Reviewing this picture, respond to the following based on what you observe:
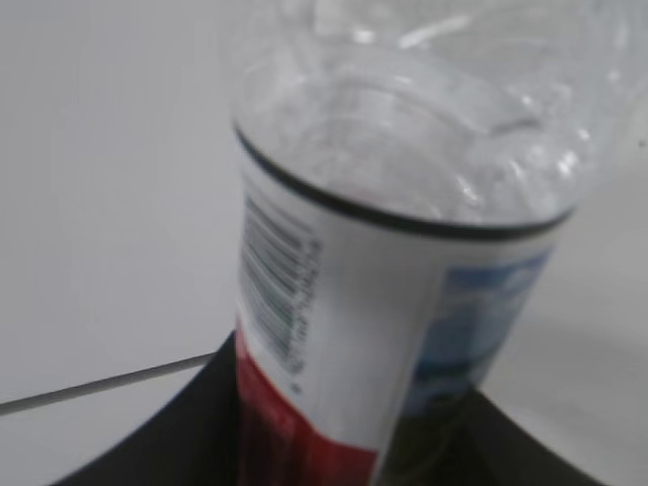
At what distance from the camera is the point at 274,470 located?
85 millimetres

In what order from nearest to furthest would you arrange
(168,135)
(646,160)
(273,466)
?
1. (273,466)
2. (646,160)
3. (168,135)

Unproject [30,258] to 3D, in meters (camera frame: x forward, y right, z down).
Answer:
(0.254, -0.148, 0.016)

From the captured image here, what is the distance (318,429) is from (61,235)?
230mm

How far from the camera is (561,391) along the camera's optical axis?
0.224 meters

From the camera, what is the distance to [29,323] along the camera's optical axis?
0.254 metres

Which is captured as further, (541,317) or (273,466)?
(541,317)

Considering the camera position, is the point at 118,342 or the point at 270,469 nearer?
the point at 270,469

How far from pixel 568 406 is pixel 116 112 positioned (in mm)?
272

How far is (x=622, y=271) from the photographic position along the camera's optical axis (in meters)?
0.195

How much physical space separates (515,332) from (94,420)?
226mm

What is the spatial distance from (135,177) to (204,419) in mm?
231

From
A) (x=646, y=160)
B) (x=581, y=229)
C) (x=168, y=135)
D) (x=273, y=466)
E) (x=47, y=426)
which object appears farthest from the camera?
(x=168, y=135)

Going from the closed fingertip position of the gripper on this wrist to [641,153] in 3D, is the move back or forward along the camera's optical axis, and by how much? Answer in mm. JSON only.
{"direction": "forward", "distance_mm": 63}

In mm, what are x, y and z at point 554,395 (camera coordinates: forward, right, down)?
(227, 104, 76)

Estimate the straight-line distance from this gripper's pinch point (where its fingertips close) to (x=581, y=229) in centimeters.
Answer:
13.8

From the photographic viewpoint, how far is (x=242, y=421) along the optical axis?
9.7cm

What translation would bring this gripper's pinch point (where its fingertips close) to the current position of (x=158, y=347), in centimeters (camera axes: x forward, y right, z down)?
(17.3, -10.0, 3.6)

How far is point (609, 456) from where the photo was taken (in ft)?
0.692

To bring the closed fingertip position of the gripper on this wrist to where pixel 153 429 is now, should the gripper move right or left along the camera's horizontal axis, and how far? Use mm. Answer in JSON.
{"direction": "left", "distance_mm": 29}

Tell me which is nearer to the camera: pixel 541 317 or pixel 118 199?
pixel 541 317

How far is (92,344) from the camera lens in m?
0.271

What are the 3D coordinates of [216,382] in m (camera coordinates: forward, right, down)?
(0.092, -0.020, 0.029)

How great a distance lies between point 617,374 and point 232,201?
22.8cm

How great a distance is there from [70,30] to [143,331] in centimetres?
16.8

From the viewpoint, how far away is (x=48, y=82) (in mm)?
260

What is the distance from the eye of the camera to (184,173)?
0.999 feet
